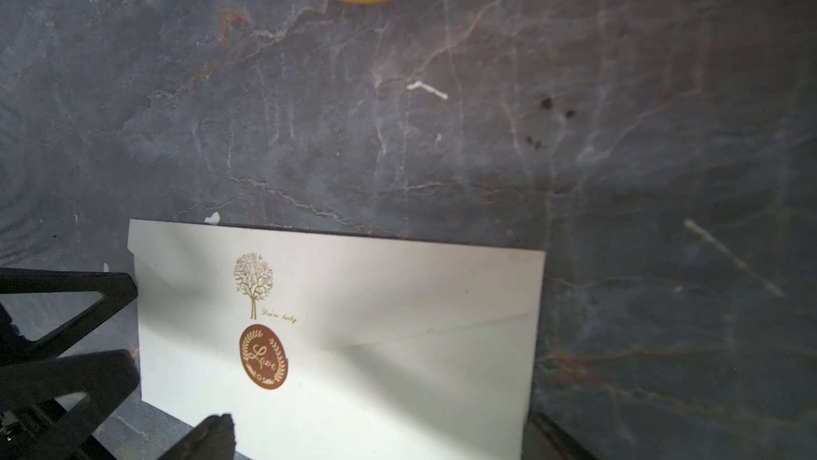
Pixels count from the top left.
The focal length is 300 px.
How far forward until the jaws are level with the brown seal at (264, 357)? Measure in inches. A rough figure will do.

2 in or so.

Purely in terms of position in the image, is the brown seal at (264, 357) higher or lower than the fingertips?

In the image, the brown seal at (264, 357) appears higher than the fingertips.

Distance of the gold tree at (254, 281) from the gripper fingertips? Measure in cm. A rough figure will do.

Around 9 cm to the gold tree at (254, 281).

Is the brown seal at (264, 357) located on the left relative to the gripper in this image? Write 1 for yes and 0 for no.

1

